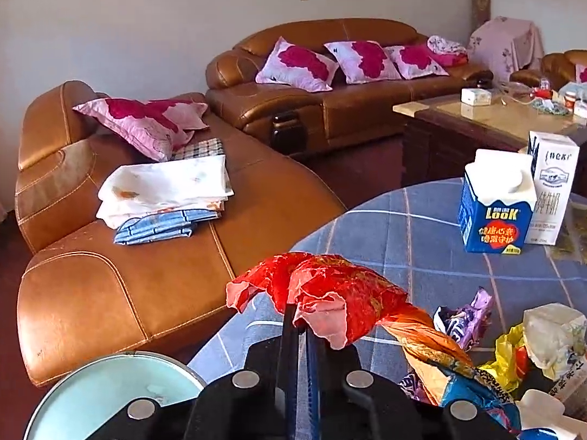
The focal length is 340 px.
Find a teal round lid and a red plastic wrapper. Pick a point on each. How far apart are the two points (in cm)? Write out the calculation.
Teal round lid: pixel (78, 405), depth: about 25.8 cm
Red plastic wrapper: pixel (340, 297), depth: about 10.7 cm
Offset in the image plane: about 29.3 cm
Depth offset = 25.8 - 10.7 = 15.1 cm
Straight-line distance = sqrt(offset in the image plane^2 + depth offset^2) = sqrt(29.3^2 + 15.1^2) = 33.0 cm
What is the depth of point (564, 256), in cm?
30.9
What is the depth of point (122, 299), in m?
0.693
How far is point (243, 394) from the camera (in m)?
0.073
